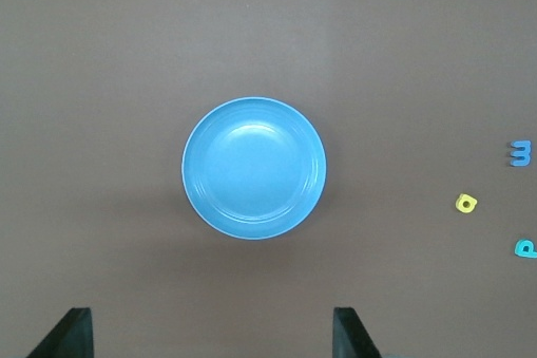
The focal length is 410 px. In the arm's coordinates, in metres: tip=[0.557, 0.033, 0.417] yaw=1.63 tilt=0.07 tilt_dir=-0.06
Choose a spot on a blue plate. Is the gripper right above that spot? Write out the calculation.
Blue plate: pixel (253, 157)
Spot straight below the gripper: (234, 159)
Error right in the picture ~ 0.026 m
Error up in the picture ~ 0.002 m
Picture right, in the arm's axes = (cos(yaw), sin(yaw)) = (cos(1.63), sin(1.63)) = (-0.059, 0.998)
Picture up, in the arm's axes = (-sin(yaw), cos(yaw)) = (-0.998, -0.059)
Move = error right * picture right + error up * picture up = 0.026 * (-0.059, 0.998) + 0.002 * (-0.998, -0.059) = (-0.004, 0.026) m
New position = tip + move = (0.557, 0.033) + (-0.004, 0.026) = (0.553, 0.059) m
Distance to move = sqrt((-0.004)**2 + 0.026**2) = 0.026 m
Lined up (within 0.02 m)? 0.026 >= 0.02, so no
